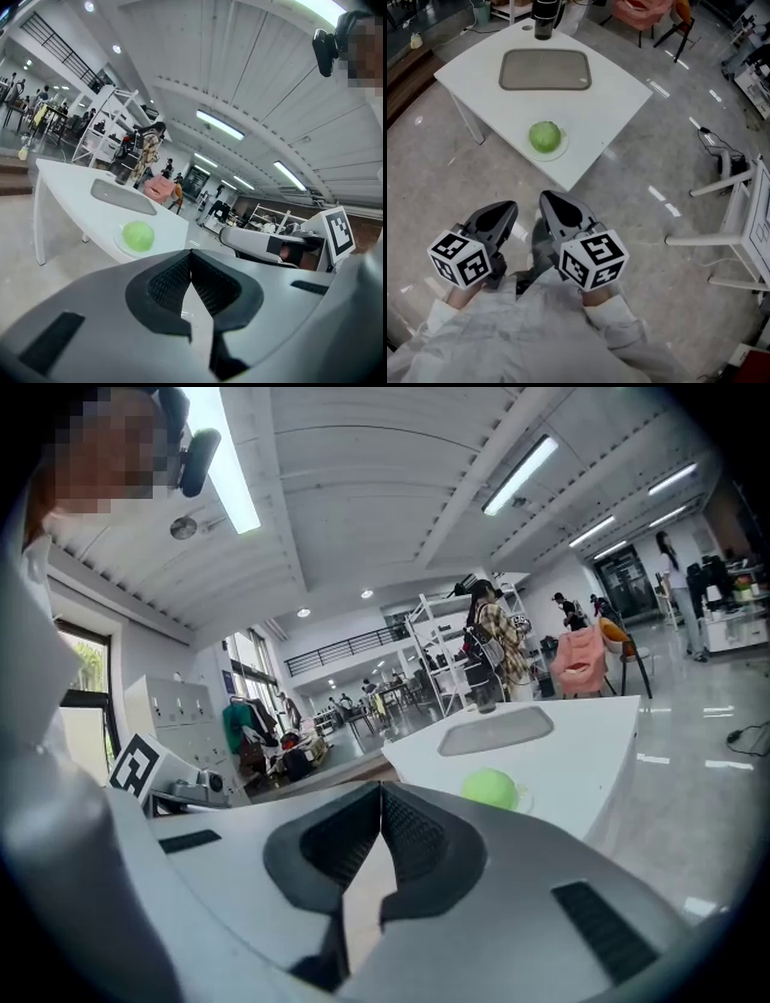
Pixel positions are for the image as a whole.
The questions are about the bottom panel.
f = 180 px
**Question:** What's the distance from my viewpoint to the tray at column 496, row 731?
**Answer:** Close to 54.0 cm.

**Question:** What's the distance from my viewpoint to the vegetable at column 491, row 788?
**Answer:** Close to 25.2 cm.

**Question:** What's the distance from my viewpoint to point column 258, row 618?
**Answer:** Close to 214.9 cm.

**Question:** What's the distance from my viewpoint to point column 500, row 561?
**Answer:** Close to 311.6 cm.

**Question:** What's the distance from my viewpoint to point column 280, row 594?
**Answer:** Close to 216.9 cm.

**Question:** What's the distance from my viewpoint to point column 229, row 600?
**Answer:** Close to 185.0 cm.

